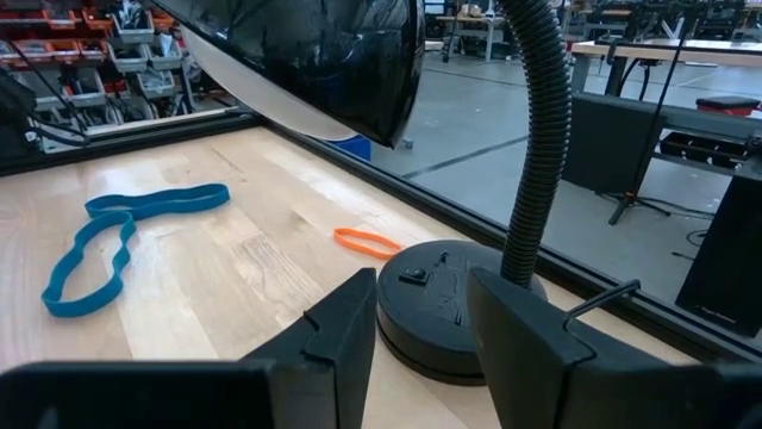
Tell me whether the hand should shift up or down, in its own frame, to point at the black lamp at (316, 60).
up
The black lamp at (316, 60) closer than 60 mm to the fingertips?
no
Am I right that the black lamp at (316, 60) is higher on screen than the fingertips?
yes
